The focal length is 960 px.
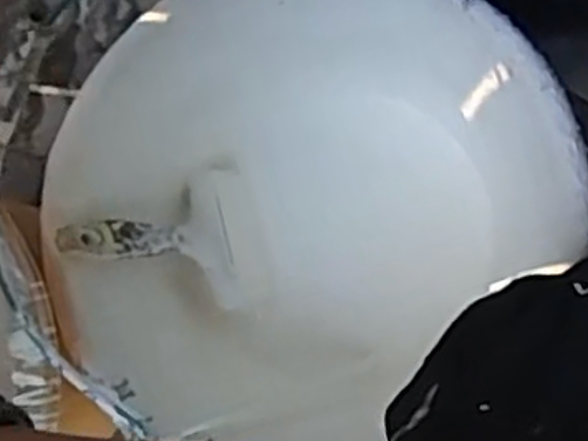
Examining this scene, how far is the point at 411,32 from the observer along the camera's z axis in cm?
54.3

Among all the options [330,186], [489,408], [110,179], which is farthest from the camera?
[330,186]

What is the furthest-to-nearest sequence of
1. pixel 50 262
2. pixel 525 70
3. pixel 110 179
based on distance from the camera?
pixel 110 179 → pixel 50 262 → pixel 525 70

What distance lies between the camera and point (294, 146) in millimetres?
670

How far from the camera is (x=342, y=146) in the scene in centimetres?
67.4

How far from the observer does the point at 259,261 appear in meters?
0.664

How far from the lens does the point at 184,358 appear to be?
0.626 meters

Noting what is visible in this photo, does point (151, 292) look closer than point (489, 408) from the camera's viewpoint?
No

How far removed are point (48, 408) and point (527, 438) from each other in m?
0.252

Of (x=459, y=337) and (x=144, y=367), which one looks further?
(x=144, y=367)

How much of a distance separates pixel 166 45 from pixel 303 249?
0.189 meters

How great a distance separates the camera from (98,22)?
2.521 feet

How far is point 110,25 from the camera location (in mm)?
774

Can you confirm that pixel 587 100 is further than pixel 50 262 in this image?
Yes

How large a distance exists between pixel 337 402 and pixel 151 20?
0.267 metres

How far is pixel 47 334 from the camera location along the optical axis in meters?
0.487

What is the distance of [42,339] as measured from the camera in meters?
0.481

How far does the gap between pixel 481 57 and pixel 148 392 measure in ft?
0.948

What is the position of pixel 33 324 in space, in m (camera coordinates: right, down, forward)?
(-0.128, 0.051, 0.481)

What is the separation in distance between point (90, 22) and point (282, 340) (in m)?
0.307

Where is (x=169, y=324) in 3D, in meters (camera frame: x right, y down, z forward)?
(-0.081, 0.067, 0.631)

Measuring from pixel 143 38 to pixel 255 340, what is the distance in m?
0.222

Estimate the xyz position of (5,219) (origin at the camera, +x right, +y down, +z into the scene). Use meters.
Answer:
(-0.145, -0.001, 0.488)
